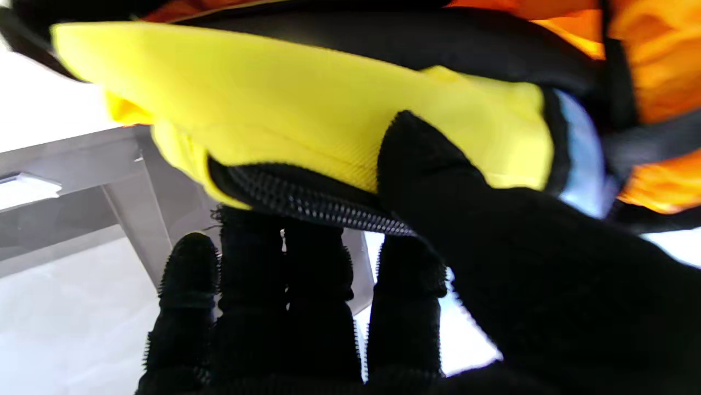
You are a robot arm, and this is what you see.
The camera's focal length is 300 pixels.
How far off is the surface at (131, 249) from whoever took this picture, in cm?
About 42.8 centimetres.

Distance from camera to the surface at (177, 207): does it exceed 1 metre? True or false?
False.

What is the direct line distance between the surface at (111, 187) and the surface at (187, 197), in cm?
About 9.7 centimetres.

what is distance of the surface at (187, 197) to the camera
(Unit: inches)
About 18.0 inches.

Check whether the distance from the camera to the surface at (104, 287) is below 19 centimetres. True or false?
False.

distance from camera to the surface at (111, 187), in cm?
About 42.0 centimetres.

